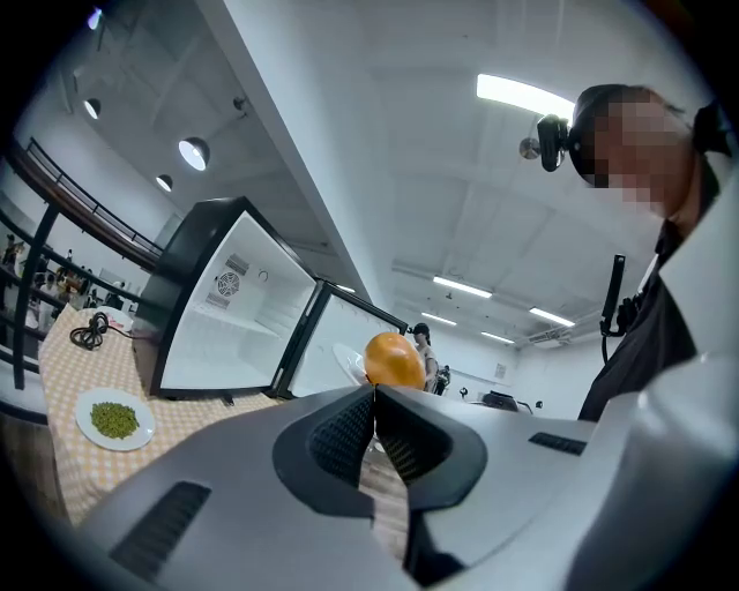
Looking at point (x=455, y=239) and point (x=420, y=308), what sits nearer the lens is point (x=455, y=239).
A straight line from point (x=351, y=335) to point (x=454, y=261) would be 394 cm long.
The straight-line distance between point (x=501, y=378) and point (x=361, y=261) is 691 cm.
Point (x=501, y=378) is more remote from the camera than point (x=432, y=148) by 354 cm.
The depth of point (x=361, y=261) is 292 cm.
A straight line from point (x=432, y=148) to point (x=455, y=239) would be 185 cm long.
